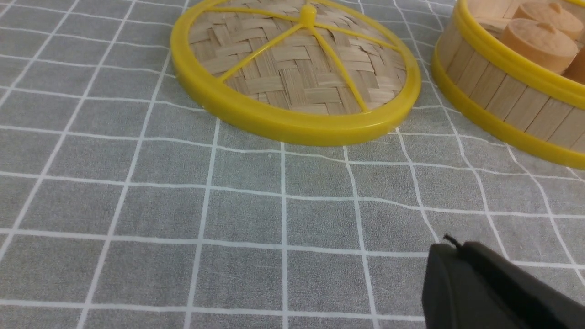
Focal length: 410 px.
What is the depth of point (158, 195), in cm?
24.8
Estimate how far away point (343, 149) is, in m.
0.309
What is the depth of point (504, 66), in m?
0.335
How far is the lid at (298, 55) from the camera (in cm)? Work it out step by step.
Physical size: about 18.9 cm
Endpoints: (189, 41), (405, 69)
Size in pixels = sqrt((405 - 189)^2 + (69 - 41)^2) = 218 px
Depth = focal length * physical size / size in pixels = 410 * 18.9 / 218 = 35.5 cm
